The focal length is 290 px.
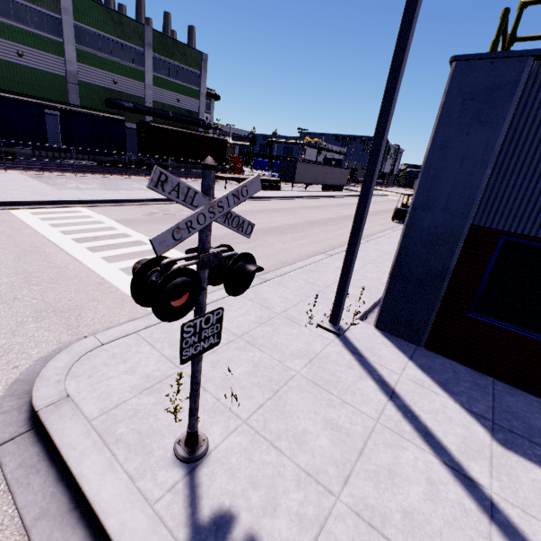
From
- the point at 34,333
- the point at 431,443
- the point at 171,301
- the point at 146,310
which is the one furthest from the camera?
the point at 146,310

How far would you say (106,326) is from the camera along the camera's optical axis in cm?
536

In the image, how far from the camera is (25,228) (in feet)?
31.9

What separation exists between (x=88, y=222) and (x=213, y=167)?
1180cm

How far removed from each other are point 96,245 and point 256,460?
8653mm

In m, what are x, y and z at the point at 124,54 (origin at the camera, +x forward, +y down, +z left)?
(29.87, -23.17, 15.66)

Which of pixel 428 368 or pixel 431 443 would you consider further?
pixel 428 368

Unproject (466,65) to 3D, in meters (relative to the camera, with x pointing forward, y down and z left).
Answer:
(4.43, -3.18, -3.01)

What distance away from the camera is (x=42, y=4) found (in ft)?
78.0

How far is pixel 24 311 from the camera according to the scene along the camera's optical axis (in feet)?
17.7

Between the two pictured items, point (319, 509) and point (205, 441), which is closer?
point (319, 509)

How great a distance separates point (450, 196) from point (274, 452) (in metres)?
4.77

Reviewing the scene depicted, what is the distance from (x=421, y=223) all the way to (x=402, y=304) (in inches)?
63.5

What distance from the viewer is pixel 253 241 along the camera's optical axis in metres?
12.2

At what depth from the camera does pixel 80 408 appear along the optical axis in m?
3.40

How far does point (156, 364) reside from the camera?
4250mm

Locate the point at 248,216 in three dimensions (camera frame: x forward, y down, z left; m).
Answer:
(17.14, -3.26, 1.31)

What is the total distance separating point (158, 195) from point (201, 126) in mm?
24972

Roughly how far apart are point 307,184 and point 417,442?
1469 inches

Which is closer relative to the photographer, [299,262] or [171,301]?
[171,301]

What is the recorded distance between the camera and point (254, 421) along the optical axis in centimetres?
360

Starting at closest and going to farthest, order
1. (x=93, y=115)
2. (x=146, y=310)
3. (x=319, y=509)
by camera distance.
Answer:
1. (x=319, y=509)
2. (x=146, y=310)
3. (x=93, y=115)

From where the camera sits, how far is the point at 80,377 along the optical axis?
3.83 meters
